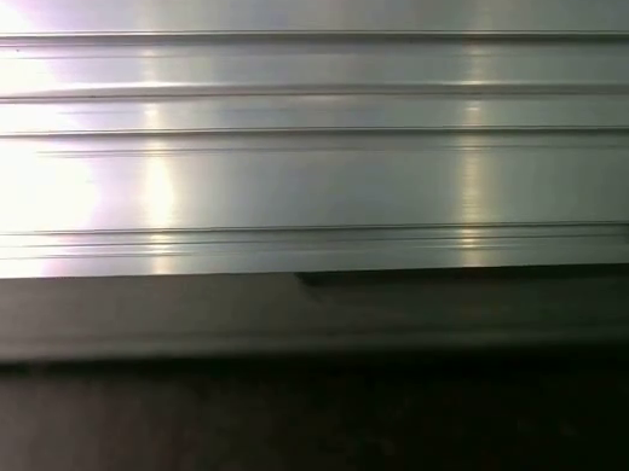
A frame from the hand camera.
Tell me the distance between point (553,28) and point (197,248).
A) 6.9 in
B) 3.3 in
A) 6.9 in

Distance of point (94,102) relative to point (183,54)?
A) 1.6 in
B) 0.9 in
A) 1.6 in

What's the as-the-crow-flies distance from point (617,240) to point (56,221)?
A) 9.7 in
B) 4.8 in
A) 9.7 in

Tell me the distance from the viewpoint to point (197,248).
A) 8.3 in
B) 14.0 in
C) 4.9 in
A) 8.3 in

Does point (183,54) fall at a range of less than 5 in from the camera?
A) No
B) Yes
A) No

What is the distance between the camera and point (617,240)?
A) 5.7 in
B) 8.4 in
B) 8.4 in

